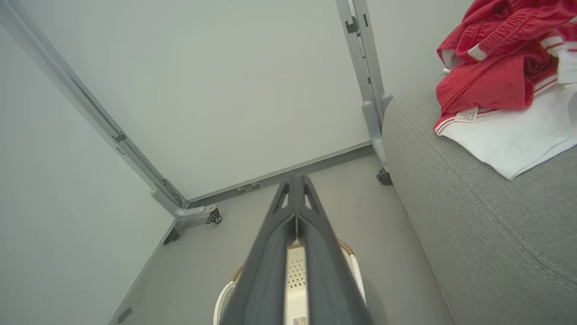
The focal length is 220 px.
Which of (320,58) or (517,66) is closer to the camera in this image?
(517,66)

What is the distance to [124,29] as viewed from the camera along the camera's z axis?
0.715m

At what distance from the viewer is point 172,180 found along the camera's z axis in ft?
3.471

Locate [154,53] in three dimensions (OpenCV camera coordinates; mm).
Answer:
(-456, -376, 752)

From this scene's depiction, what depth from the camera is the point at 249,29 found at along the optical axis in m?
0.696

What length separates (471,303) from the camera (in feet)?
0.820

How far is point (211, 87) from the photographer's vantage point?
804 millimetres

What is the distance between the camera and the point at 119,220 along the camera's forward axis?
2.565ft

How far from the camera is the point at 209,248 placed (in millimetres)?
887

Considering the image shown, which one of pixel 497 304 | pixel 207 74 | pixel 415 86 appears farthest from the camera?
pixel 207 74

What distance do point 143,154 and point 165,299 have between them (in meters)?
0.603

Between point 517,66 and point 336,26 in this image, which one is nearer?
point 517,66

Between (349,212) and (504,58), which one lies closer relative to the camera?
(504,58)

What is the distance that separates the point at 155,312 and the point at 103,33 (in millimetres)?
967

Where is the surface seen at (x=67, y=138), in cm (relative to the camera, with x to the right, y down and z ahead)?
(-71.7, -7.7, 69.9)

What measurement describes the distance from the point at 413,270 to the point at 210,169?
842 mm

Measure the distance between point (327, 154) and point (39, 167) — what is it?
0.941 metres

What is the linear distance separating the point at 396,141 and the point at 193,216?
2.890ft

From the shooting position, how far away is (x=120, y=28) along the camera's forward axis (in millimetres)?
714

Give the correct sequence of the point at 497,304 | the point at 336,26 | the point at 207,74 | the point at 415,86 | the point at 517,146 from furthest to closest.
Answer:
the point at 207,74
the point at 336,26
the point at 415,86
the point at 517,146
the point at 497,304

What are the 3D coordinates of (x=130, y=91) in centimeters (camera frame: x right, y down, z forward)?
(-59.9, -27.1, 83.3)

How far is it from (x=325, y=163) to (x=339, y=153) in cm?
10.8

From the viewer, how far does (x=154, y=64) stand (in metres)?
0.773
